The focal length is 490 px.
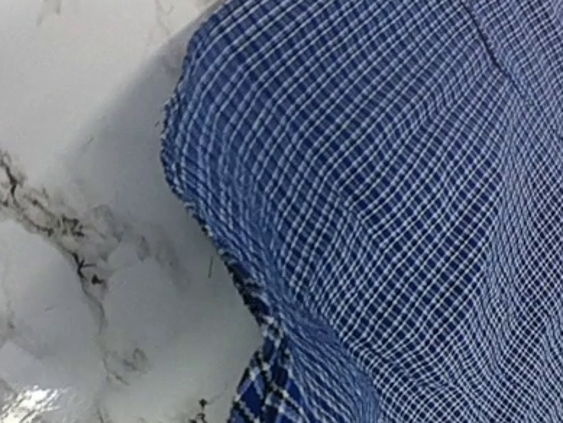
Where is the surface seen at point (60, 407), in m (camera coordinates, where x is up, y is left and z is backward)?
(-0.072, 0.085, -0.161)

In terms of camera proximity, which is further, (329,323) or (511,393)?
(511,393)

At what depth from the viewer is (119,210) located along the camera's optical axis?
6.74 inches

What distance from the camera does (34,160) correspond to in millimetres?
158

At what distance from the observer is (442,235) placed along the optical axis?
0.22 meters

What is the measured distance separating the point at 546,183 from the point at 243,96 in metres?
0.20

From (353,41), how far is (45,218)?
0.14 metres

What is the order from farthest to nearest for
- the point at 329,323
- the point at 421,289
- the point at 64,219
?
the point at 421,289, the point at 329,323, the point at 64,219

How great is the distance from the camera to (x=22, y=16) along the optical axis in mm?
154

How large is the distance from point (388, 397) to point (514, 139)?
0.16 metres

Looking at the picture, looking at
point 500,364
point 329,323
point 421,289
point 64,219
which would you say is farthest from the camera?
point 500,364

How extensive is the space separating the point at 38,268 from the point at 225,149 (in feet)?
0.27

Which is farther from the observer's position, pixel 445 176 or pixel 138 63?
pixel 445 176

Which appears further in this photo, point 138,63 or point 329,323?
point 329,323

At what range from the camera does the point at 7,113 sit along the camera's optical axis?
0.15 m

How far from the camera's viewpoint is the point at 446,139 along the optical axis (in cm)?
22.6

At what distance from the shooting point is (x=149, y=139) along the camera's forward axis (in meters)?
0.18

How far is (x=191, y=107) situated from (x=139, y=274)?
0.06 metres

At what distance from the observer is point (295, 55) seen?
7.64 inches

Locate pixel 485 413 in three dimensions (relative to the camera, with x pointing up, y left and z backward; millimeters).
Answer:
(-114, -117, -246)

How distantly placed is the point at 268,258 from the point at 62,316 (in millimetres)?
80

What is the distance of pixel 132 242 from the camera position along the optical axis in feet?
0.57

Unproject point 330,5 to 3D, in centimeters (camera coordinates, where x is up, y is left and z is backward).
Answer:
(9.0, -2.0, -20.0)
